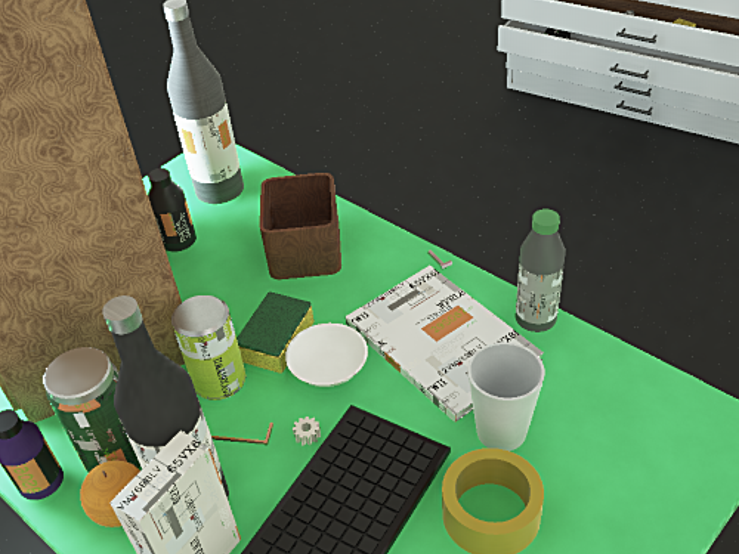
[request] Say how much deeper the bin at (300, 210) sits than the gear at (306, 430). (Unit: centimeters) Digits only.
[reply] 25.5
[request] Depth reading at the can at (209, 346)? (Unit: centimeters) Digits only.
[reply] 97.8
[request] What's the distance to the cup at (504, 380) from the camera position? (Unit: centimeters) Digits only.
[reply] 97.2
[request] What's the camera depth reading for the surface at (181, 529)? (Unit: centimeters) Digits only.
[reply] 80.0
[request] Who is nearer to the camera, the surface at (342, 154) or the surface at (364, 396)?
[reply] surface at (364, 396)
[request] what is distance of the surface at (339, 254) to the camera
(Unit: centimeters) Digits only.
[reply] 118.5
